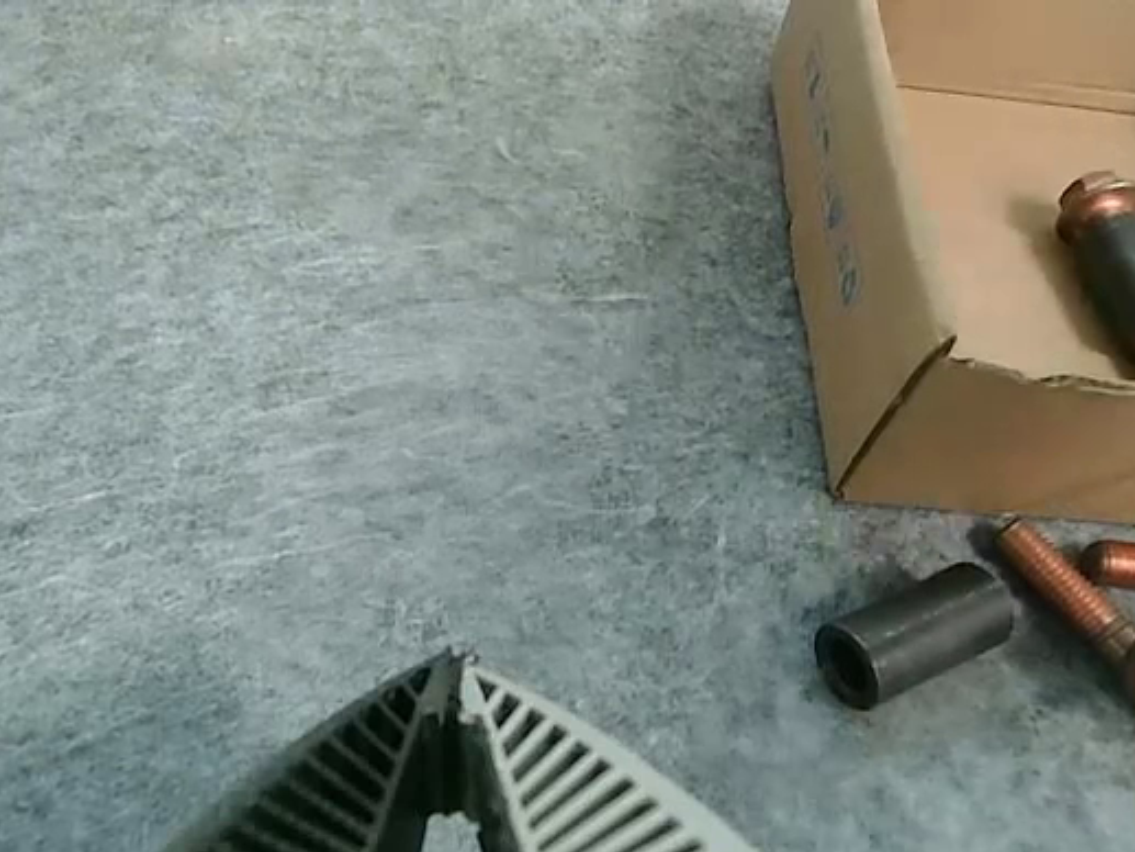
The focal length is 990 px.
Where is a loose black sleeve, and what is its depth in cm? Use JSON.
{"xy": [914, 633], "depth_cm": 18.5}
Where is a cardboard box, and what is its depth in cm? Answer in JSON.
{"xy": [850, 286], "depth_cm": 21.5}
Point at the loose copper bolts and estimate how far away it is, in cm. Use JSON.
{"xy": [1063, 583], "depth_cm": 20.3}
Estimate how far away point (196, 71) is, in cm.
27.7
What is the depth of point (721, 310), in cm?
24.5
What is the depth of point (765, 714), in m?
0.190
